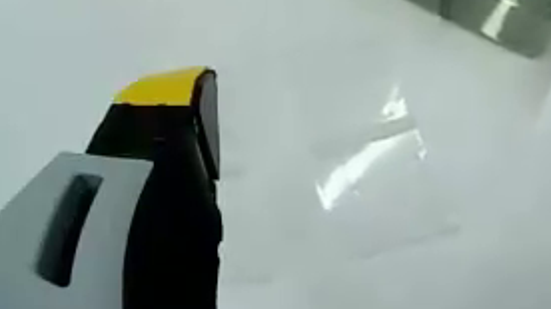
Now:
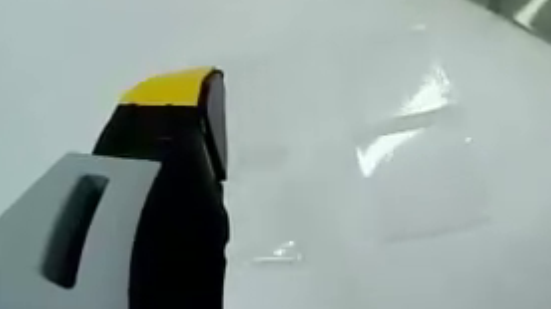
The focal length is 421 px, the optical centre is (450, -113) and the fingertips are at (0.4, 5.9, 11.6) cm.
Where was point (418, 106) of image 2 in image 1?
[371, 119]
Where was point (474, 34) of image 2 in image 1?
[425, 43]
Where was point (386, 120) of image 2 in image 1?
[340, 134]
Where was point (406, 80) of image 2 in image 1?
[358, 93]
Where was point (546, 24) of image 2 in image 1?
[506, 32]
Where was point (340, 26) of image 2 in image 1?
[292, 40]
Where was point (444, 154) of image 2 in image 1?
[400, 167]
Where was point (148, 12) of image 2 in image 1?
[110, 28]
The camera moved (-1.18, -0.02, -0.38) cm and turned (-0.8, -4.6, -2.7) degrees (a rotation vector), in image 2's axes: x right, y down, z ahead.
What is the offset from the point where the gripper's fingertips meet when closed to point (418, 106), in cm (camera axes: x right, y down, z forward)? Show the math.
Match in image 1: (371, 119)
Lens distortion: too large to triangulate
Estimated depth ≈ 17.6 cm
Right of the camera ≈ -1.5 cm
Down from the camera ≈ 10.2 cm
From the fingertips = (right, down, depth) − fingertips = (-1.5, 10.2, 17.6) − (0.4, 5.9, 11.6) = (-1.9, 4.3, 6.0) cm
Would the fingertips close on that exact spot? no
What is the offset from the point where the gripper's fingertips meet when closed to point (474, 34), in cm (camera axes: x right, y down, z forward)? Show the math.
Match in image 1: (425, 43)
Lens distortion: too large to triangulate
Estimated depth ≈ 21.4 cm
Right of the camera ≈ 1.3 cm
Down from the camera ≈ 7.9 cm
From the fingertips = (right, down, depth) − fingertips = (1.3, 7.9, 21.4) − (0.4, 5.9, 11.6) = (0.9, 2.0, 9.8) cm
Would the fingertips close on that exact spot? no
